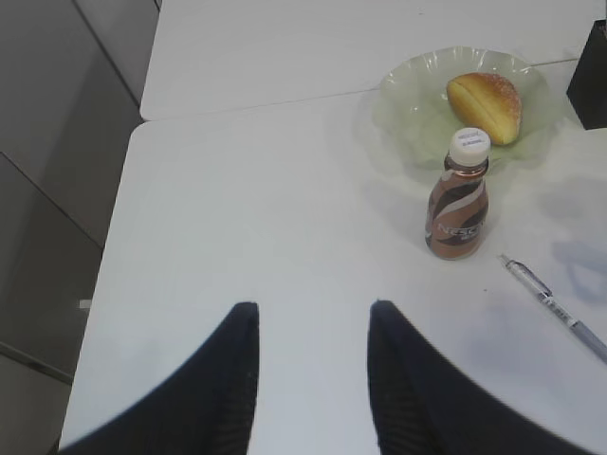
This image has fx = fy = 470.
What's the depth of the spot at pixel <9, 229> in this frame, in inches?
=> 40.1 in
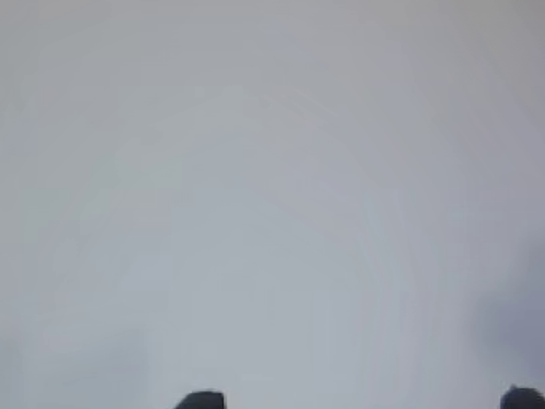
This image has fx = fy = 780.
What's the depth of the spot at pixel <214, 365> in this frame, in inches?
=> 14.1 in
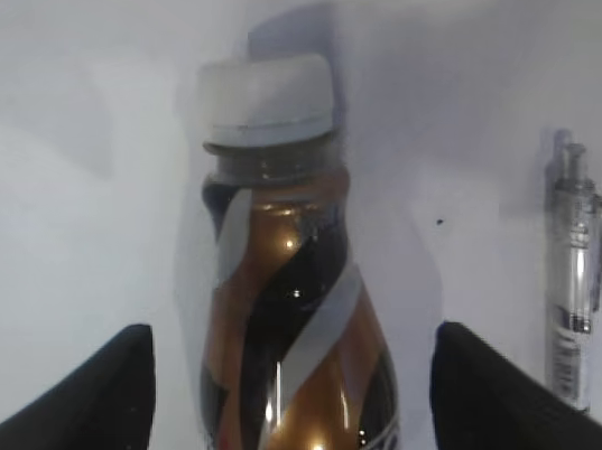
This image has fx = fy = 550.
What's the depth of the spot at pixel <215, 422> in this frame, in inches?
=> 5.6 in
